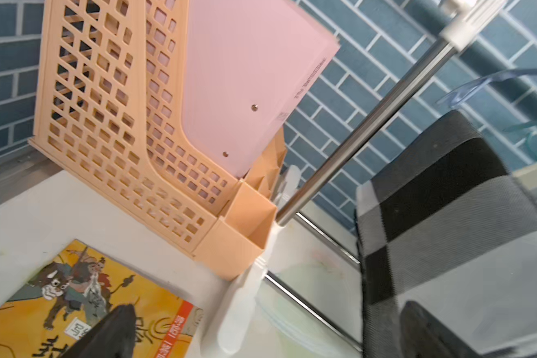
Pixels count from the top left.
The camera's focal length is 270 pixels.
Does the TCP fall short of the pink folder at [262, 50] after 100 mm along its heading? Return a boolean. true
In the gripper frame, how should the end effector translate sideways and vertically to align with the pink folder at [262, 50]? 4 mm left and 45 mm up
